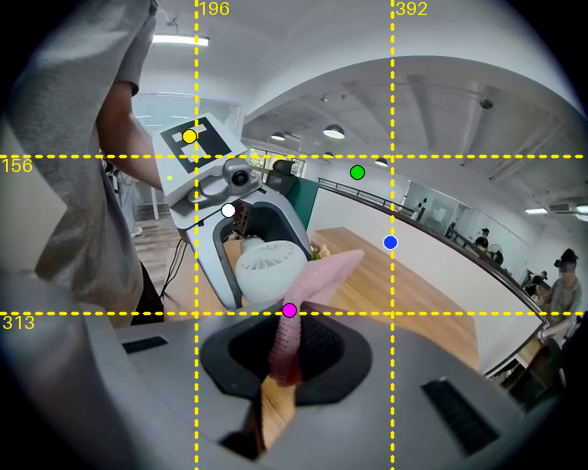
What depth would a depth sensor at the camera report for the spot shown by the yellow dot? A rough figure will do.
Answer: 96mm
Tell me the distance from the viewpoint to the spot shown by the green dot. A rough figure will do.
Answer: 5567mm
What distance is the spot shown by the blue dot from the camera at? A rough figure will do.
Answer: 745mm
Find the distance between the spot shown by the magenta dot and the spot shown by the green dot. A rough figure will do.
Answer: 6774mm
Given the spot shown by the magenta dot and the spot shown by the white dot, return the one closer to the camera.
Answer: the spot shown by the magenta dot
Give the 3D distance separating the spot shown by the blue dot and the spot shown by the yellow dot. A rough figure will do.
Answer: 952mm
